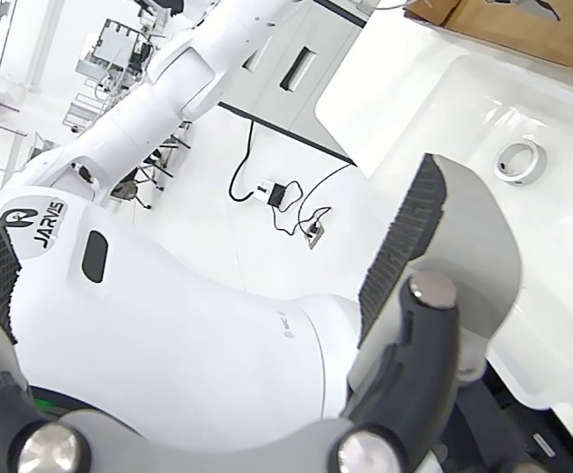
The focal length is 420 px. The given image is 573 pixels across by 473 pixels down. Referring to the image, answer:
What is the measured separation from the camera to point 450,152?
577mm

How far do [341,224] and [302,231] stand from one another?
30.9 cm

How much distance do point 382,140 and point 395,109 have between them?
55 millimetres

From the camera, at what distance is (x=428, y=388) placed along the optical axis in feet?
0.235

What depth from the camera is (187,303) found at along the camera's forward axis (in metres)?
0.434

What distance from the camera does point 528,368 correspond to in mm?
429

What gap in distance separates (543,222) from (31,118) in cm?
675.9

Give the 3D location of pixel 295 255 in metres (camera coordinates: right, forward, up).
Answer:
(0.011, 2.190, -0.106)

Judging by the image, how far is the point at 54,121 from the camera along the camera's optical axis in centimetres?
565.7

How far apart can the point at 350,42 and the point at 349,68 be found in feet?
0.923

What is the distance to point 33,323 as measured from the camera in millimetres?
303

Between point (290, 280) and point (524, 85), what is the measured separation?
1.731m

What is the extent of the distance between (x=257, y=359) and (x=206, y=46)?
14.17 inches

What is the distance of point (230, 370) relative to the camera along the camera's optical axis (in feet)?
1.372

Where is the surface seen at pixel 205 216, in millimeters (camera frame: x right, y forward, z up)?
(-707, 3423, 142)

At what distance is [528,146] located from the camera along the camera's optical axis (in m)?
0.475

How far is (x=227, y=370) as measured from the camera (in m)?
0.417

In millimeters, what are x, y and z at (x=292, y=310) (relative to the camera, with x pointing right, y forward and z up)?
(-1, 538, -92)
